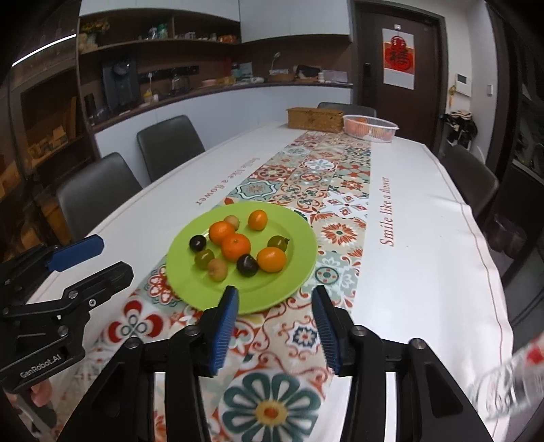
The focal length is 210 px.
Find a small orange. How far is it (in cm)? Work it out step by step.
Location: (237, 244)
Edge pixels: (222, 254), (247, 238)
Span in pixels = √((247 - 222)² + (254 - 238)²) = 30 px
True span ≈ 3.9 cm
Depth = focal length × true span / span in pixels = 210 × 3.9 / 30 = 27.3 cm
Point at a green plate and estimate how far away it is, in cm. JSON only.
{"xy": [261, 290], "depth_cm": 23.8}
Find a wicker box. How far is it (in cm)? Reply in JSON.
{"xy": [310, 118], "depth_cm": 85.1}
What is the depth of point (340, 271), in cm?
27.1
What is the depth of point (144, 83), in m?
1.009
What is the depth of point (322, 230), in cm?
33.6
